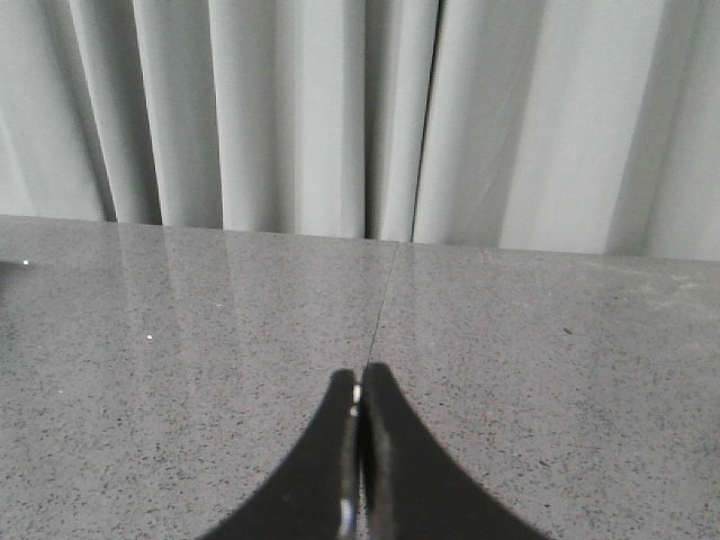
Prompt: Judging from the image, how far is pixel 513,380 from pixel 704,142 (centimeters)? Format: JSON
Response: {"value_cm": 38.6}

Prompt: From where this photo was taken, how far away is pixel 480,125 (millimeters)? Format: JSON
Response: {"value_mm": 631}

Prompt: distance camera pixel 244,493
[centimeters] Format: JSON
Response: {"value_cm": 32.3}

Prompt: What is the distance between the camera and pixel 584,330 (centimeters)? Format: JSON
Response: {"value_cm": 49.5}

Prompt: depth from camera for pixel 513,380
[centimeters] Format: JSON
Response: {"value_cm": 42.6}

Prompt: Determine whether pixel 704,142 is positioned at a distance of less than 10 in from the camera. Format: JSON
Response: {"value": false}

